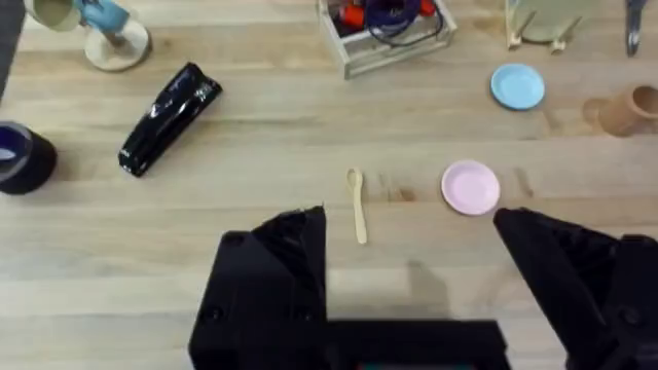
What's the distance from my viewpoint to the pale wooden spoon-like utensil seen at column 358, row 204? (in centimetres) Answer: 52cm
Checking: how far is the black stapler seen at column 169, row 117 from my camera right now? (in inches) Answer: 21in
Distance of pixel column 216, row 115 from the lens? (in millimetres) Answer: 571mm
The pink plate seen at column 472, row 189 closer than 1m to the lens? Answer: yep
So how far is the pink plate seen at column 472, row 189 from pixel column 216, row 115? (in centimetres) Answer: 39cm
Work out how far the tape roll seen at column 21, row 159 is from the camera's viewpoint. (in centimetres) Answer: 50cm
